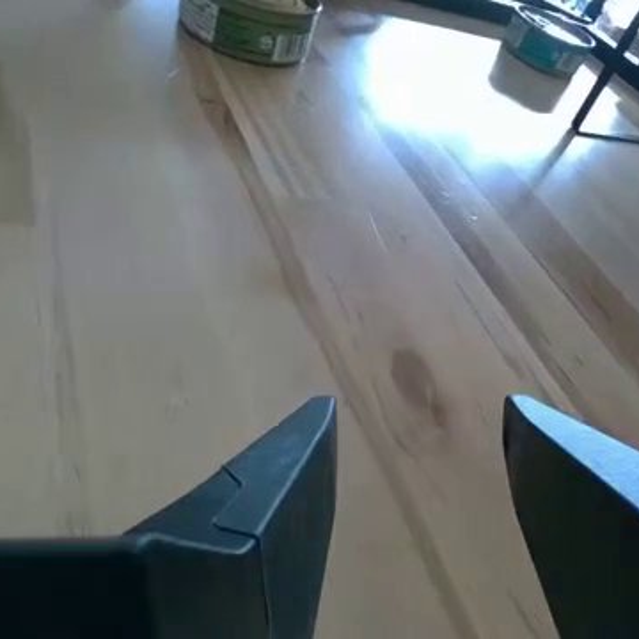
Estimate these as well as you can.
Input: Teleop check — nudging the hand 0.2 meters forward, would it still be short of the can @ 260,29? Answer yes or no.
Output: Yes.
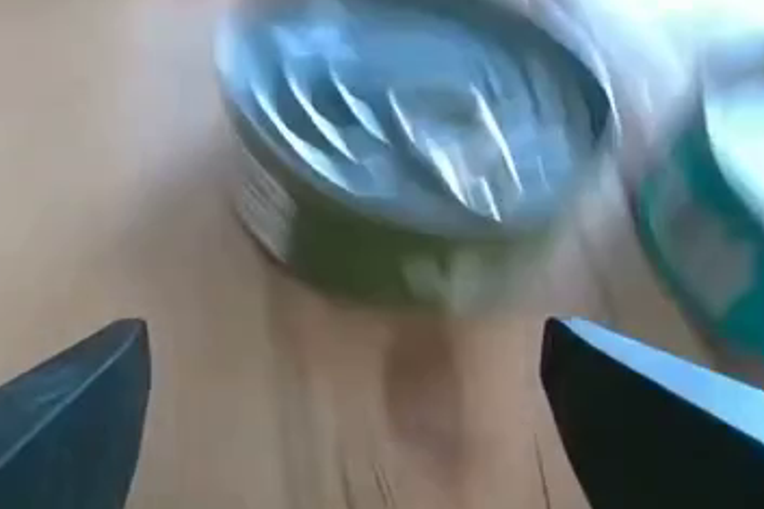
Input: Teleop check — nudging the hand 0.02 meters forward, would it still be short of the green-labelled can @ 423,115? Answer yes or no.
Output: Yes.
